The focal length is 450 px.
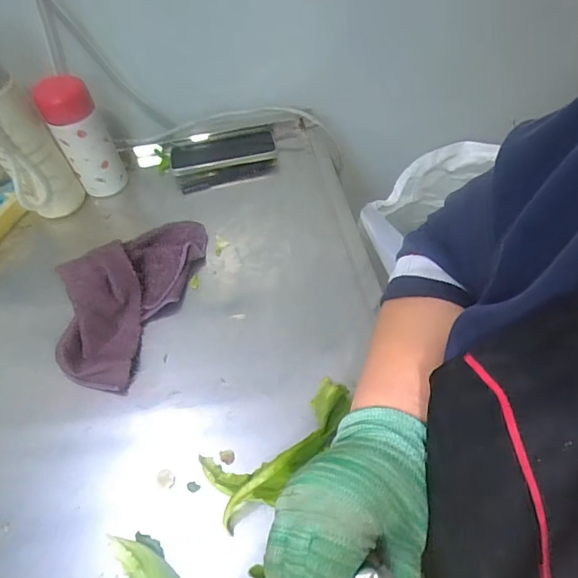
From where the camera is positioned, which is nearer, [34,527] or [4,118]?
[34,527]

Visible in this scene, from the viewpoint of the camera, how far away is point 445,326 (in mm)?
294

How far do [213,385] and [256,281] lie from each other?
5.63 inches

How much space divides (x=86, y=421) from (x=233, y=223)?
300mm

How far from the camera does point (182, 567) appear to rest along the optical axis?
0.400 meters

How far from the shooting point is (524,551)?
0.622ft

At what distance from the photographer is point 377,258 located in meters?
0.651

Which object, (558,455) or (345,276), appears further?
(345,276)

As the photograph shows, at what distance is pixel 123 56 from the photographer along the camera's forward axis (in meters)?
0.618

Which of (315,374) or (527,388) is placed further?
(315,374)

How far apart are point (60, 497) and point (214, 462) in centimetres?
15.4

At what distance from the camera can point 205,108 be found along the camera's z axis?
709 mm

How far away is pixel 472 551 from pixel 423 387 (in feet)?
0.311

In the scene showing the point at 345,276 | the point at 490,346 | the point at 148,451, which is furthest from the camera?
the point at 345,276

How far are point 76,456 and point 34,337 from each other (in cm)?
16.3

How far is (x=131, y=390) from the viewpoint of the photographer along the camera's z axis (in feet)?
1.609

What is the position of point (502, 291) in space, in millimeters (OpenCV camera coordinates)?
(115, 1, 241)

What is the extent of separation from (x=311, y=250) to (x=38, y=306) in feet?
1.157

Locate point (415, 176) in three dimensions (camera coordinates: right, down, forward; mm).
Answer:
(197, -176, 703)

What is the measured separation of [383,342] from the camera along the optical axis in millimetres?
316

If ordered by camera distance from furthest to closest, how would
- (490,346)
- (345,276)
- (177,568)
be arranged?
(345,276) → (177,568) → (490,346)

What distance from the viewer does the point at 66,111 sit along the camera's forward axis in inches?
22.36

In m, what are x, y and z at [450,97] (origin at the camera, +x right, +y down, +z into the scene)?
(0.290, -0.342, 0.806)
